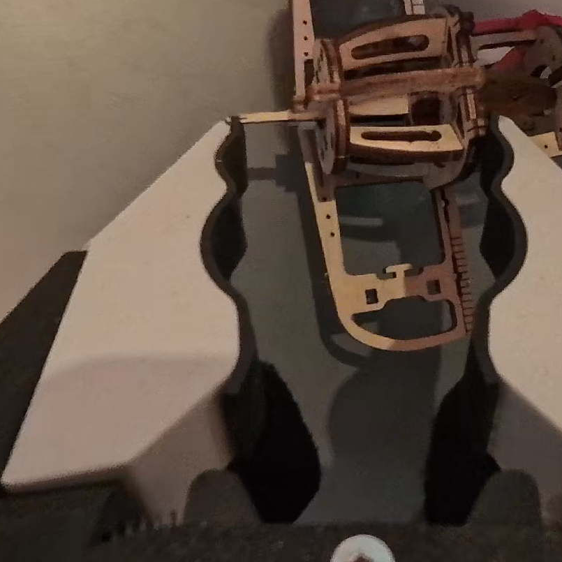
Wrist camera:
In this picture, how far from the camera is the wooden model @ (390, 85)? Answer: 4.7 in.
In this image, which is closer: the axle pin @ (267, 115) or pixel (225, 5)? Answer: The axle pin @ (267, 115).
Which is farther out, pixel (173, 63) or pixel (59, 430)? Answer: Pixel (173, 63).
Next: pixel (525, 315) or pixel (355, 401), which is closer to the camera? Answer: Pixel (525, 315).
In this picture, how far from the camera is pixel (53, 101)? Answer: 6.1 in.
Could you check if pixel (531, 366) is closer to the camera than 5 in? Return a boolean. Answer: True
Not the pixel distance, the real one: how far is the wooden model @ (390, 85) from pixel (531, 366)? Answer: 2.9 in.
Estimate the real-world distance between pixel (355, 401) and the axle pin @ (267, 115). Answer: 3.9 in.
